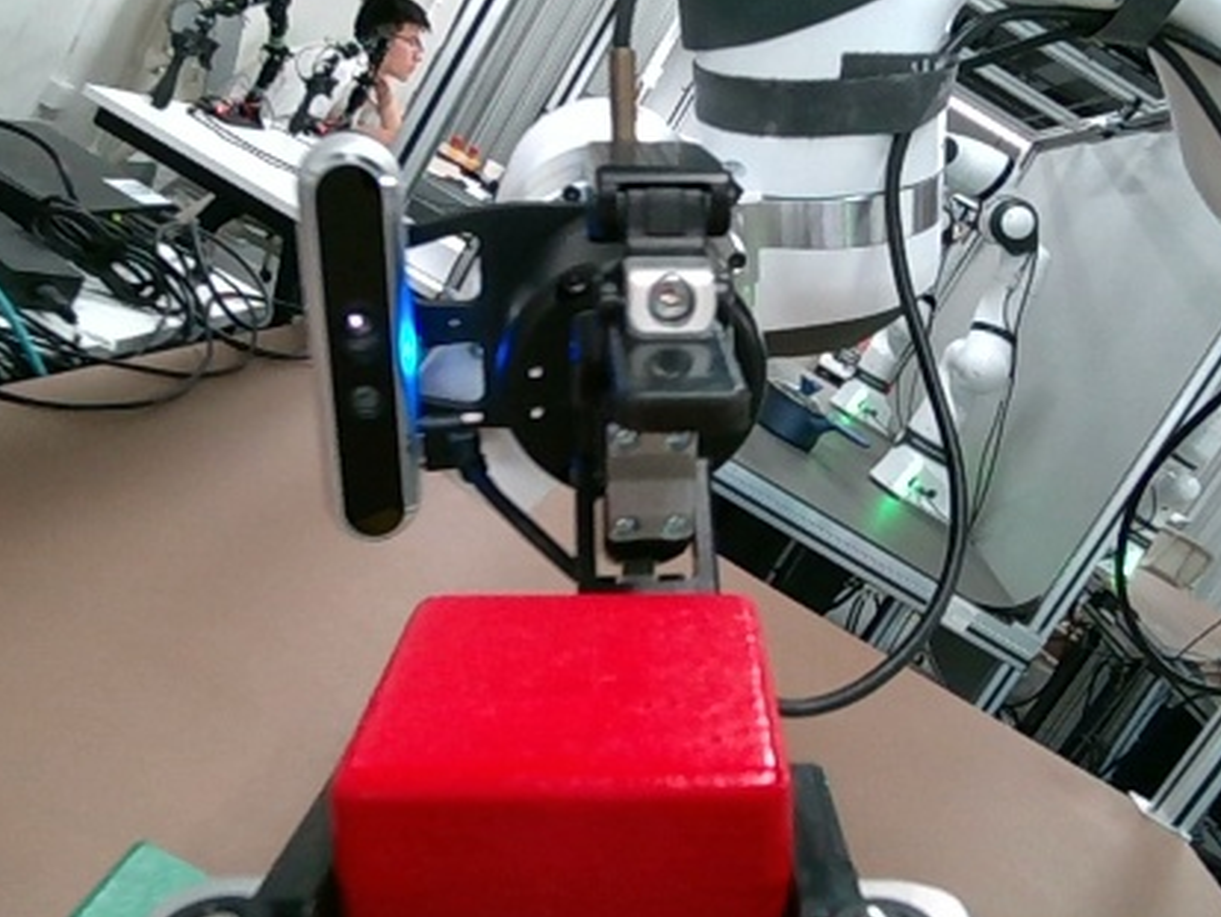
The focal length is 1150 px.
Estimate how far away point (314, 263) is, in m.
0.267
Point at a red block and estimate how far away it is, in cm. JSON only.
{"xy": [564, 776], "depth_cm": 11.9}
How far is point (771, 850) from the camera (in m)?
0.118
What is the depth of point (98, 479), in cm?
74.4
